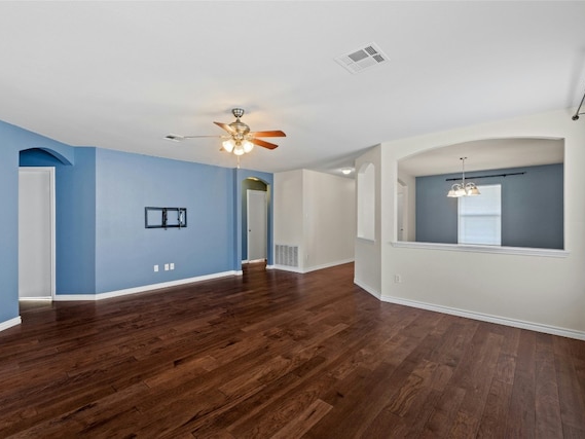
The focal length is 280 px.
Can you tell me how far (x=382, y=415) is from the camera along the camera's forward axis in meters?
1.96

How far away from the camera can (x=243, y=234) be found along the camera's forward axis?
8176 mm

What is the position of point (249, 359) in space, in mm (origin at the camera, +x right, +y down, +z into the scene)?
(-420, 1350, 2693)

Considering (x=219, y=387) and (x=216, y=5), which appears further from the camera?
(x=219, y=387)

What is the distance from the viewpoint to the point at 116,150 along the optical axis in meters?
4.84

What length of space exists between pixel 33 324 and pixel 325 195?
6239 millimetres

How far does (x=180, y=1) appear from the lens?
5.11 feet

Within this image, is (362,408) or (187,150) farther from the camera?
(187,150)

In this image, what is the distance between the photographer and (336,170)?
707 cm

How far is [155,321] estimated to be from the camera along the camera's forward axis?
12.1 ft

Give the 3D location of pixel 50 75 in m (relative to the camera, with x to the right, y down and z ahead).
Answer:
(-2.05, -1.22, 2.31)

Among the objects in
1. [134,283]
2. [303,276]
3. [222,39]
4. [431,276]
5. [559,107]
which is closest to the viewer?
[222,39]

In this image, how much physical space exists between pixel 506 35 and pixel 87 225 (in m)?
5.73

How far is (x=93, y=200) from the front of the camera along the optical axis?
15.2 feet

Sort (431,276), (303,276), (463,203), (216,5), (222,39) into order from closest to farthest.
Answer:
(216,5), (222,39), (431,276), (303,276), (463,203)

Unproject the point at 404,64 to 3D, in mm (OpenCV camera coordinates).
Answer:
(887, -1235, 2256)

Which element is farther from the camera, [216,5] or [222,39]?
[222,39]

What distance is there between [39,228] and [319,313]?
480cm

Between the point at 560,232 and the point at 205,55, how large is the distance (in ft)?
26.5

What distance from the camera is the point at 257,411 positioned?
6.45 ft

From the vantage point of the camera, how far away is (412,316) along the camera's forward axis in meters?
3.92

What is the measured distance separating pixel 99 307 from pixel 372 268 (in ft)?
14.8

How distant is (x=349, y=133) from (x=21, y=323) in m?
5.12
